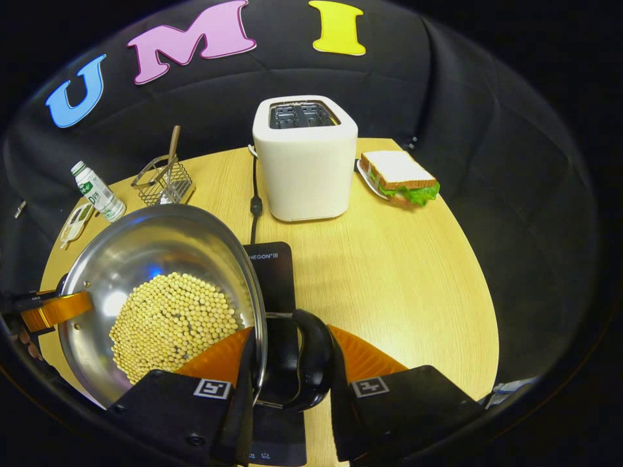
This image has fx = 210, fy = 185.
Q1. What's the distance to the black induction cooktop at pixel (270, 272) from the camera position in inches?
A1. 8.7

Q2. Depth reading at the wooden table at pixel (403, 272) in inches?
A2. 10.2

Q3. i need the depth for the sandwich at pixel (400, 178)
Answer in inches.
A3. 11.7

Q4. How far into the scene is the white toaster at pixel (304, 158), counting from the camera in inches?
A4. 8.5

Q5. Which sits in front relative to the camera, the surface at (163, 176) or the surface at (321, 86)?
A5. surface at (163, 176)

